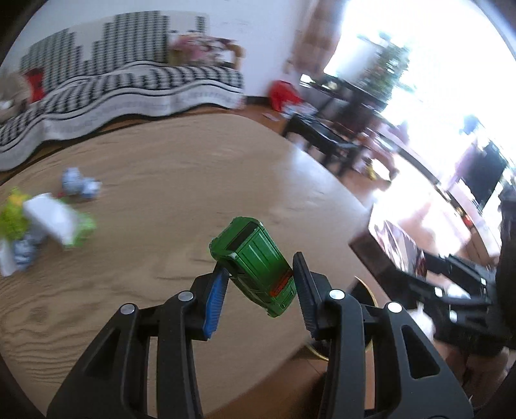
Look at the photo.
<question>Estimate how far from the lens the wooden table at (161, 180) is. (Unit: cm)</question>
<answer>28.5 centimetres, roughly.</answer>
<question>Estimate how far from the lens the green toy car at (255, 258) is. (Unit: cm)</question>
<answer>10.6 centimetres, roughly.</answer>
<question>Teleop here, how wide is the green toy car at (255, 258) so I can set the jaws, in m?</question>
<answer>That'd be about 0.034 metres.</answer>
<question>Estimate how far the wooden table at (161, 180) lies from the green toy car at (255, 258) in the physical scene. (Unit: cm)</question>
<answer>roughly 24.5 centimetres</answer>
